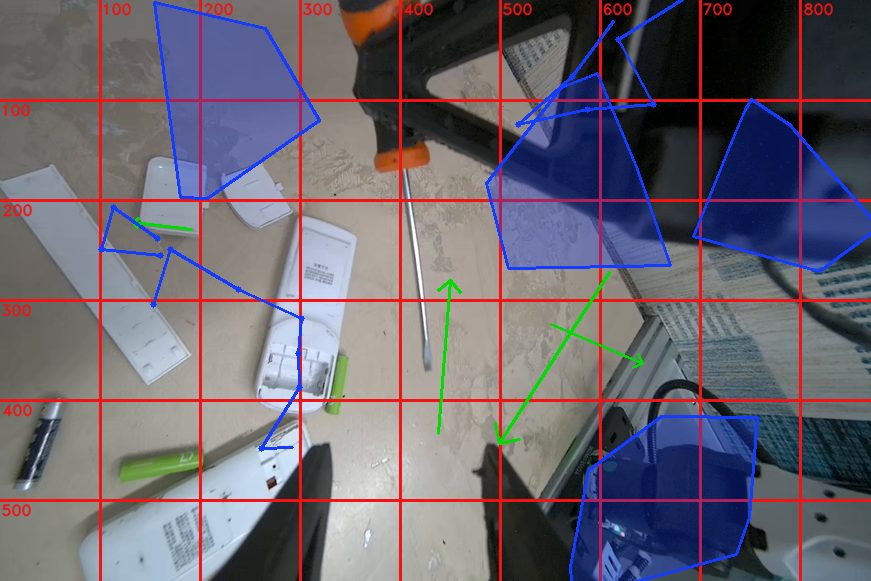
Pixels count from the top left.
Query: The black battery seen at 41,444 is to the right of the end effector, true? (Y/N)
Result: N
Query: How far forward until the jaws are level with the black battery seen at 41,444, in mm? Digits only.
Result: 67
